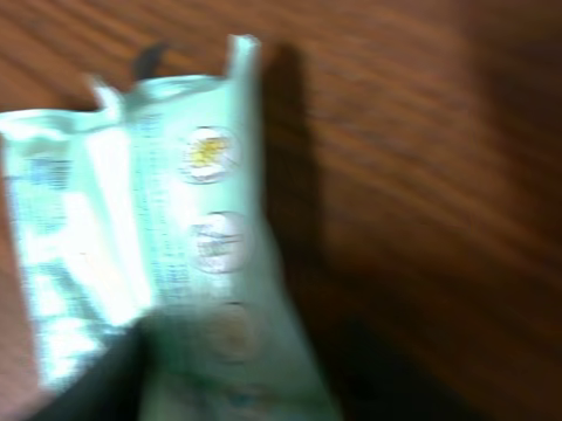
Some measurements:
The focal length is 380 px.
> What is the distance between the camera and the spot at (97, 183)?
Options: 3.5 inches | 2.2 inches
3.5 inches
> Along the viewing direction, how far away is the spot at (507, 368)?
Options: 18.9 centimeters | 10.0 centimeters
10.0 centimeters
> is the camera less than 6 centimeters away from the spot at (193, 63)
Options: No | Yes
No
